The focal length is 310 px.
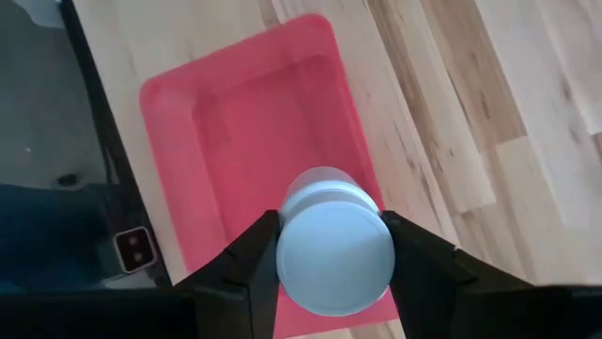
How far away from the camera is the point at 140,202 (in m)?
0.362

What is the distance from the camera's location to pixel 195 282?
2.30 inches

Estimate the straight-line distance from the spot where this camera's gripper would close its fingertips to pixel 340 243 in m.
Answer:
0.020

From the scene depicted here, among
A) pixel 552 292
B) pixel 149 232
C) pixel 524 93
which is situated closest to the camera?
pixel 552 292

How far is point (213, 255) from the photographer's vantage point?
0.325 m

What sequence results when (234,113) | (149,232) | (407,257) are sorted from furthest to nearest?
1. (149,232)
2. (234,113)
3. (407,257)

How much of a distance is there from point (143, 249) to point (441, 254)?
34.6cm

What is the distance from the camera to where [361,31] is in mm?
301

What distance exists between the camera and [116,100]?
1.199ft

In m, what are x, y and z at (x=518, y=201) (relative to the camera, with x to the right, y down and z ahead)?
(0.195, 0.029, 0.278)

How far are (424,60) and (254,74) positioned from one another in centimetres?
16.8

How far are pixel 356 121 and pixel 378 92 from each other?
0.035 metres

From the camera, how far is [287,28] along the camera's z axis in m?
0.248

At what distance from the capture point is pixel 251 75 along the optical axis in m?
0.314

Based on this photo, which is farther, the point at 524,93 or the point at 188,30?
the point at 188,30

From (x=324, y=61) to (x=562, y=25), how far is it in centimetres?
21.1

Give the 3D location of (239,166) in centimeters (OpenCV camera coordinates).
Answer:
(-7.3, -0.4, 33.4)

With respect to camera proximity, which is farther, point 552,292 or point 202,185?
point 202,185

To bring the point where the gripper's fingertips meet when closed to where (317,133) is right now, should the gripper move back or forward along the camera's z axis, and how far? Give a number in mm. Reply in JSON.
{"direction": "forward", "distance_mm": 205}

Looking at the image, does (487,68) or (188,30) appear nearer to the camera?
(487,68)

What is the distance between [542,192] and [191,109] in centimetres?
35.9

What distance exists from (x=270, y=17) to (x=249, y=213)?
0.210 metres

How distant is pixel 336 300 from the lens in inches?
3.54

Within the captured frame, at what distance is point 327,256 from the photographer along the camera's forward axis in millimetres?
89

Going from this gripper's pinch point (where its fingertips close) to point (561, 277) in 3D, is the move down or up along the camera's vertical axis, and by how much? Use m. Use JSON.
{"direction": "down", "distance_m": 0.079}

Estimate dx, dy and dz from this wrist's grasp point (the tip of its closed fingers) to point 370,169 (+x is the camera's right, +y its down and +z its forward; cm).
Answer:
(5.3, -1.8, 19.6)

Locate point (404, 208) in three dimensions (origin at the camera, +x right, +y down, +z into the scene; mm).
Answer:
(97, 38, 300)
